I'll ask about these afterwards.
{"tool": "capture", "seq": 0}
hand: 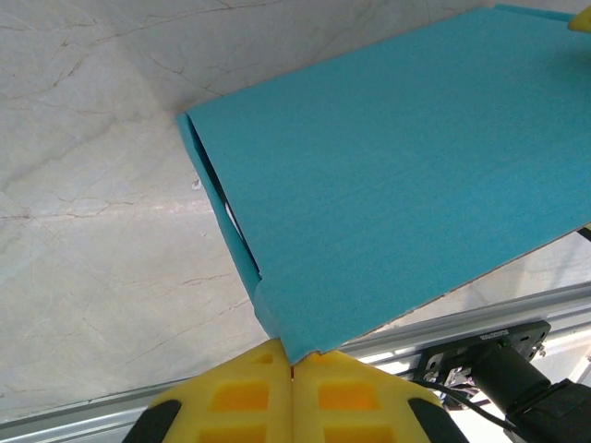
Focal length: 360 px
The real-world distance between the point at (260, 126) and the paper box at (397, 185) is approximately 0.068 m.
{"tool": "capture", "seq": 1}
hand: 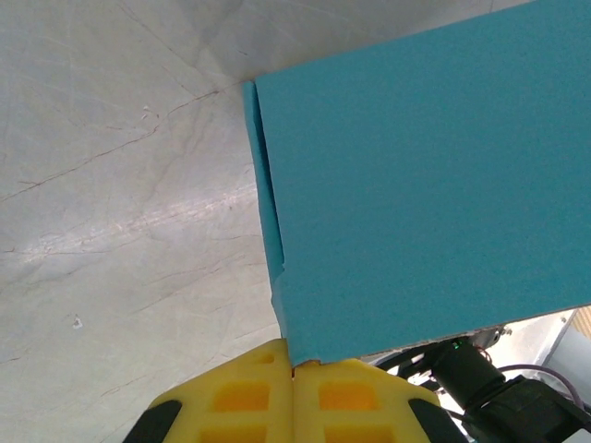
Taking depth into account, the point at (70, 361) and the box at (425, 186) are 0.240 m apart.
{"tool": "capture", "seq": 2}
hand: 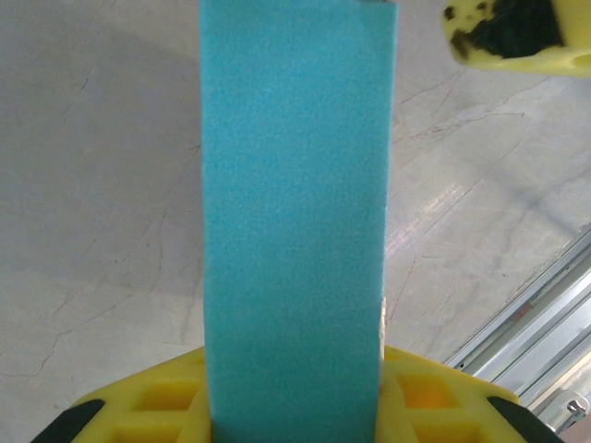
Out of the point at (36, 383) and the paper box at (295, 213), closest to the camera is the paper box at (295, 213).
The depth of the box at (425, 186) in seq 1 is 0.104 m.
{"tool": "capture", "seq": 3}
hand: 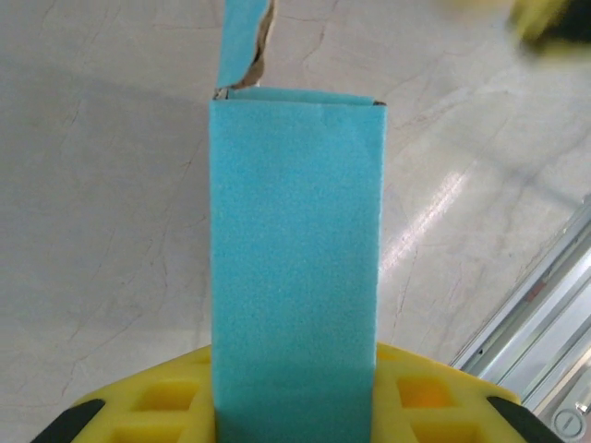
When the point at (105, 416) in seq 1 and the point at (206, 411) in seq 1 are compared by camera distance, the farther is the point at (105, 416) in seq 1.
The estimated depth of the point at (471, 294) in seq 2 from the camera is 0.285 m.
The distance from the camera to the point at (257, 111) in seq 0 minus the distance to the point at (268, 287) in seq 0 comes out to 0.072 m.
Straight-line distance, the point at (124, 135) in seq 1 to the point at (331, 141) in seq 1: 0.110 m.
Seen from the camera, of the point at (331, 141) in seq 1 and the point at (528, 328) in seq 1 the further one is the point at (528, 328) in seq 1.
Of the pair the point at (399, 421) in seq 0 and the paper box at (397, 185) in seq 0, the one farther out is the paper box at (397, 185) in seq 0.
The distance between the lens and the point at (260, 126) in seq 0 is 0.153 m.
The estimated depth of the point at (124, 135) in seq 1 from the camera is 0.176 m.
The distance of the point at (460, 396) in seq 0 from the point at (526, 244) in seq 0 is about 0.410 m.
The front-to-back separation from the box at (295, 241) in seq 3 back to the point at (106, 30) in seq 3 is 0.177 m.
